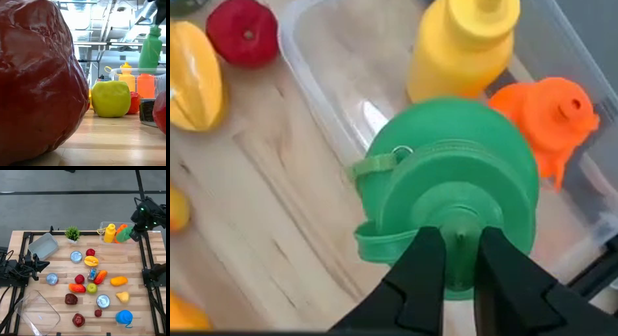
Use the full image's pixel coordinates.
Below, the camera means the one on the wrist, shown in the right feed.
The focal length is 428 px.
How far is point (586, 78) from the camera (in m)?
0.324
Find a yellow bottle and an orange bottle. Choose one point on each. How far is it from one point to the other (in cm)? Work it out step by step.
Yellow bottle: at (462, 33), depth ≈ 28.0 cm
Orange bottle: at (559, 113), depth ≈ 26.9 cm
Difference across the image ≈ 8.1 cm
Depth difference = 28.0 − 26.9 = 1.1 cm
Straight-line distance = √(difference across the image² + depth difference²) = √(8.1² + 1.1²) = 8.2 cm
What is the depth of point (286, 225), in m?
0.424
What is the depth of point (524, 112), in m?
0.273
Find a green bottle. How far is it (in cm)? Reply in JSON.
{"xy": [446, 192], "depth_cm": 11.8}
